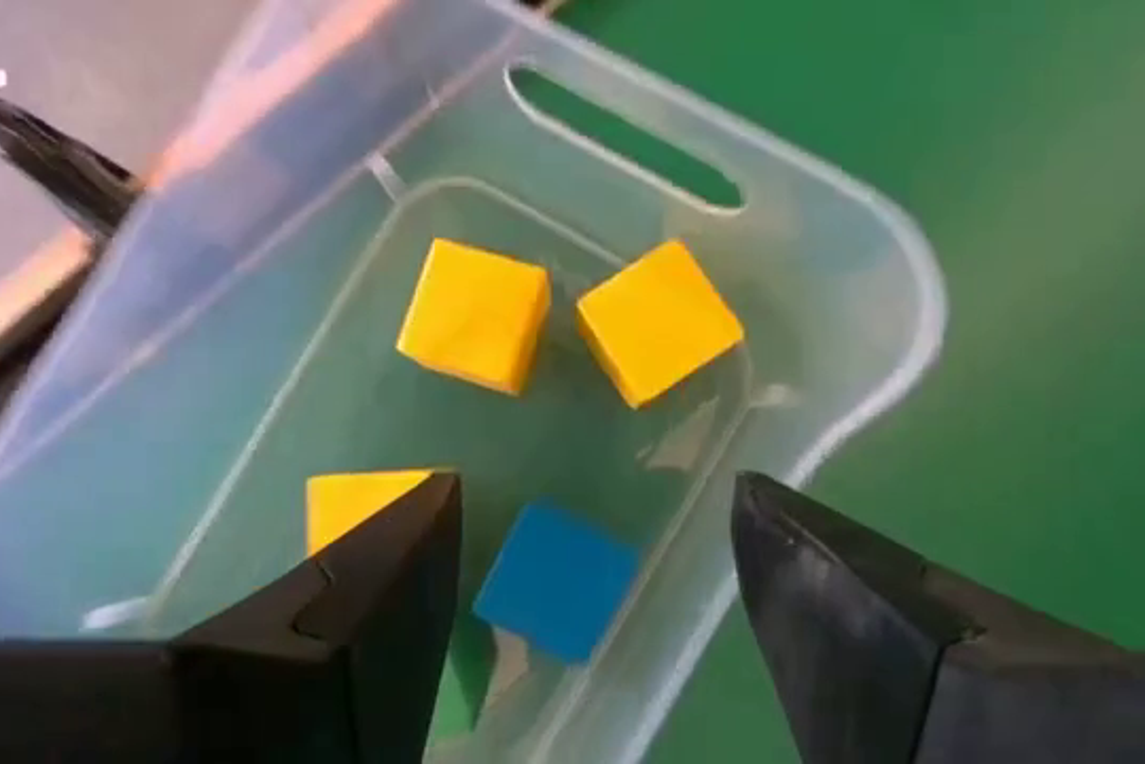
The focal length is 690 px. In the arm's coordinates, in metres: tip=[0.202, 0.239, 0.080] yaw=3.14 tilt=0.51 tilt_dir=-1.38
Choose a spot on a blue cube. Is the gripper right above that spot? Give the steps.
Blue cube: at (558, 584)
Where the gripper would land: (611, 501)
Offset right in the picture ≈ -0.011 m
Offset up in the picture ≈ -0.017 m
Picture right, in the arm's axes = (cos(yaw), sin(yaw)) = (cos(3.14), sin(3.14)) = (-1.000, 0.002)
Picture up, in the arm's axes = (-sin(yaw), cos(yaw)) = (-0.002, -1.000)
Move = offset right * picture right + offset up * picture up = -0.011 * (-1.000, 0.002) + (-0.017) * (-0.002, -1.000) = (0.011, 0.017) m
Goal = tip + move = (0.202, 0.239) + (0.011, 0.017) = (0.213, 0.256) m
Length of the move = sqrt(0.011^2 + 0.017^2) = 0.02025 m
Lined up (within 0.02 m)? 0.02025 >= 0.02, so no
